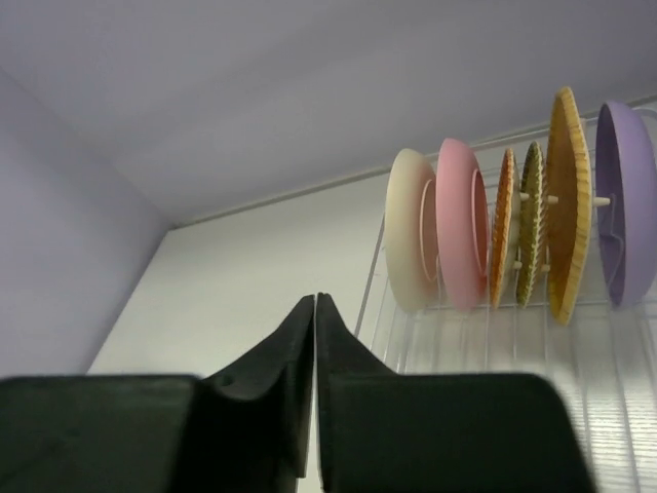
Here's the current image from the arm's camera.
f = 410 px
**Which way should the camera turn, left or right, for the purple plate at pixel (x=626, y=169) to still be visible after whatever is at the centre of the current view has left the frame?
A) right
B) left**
A)

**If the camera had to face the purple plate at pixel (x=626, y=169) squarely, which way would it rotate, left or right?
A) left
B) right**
B)

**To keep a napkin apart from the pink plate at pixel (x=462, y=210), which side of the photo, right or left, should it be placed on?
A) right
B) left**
B)

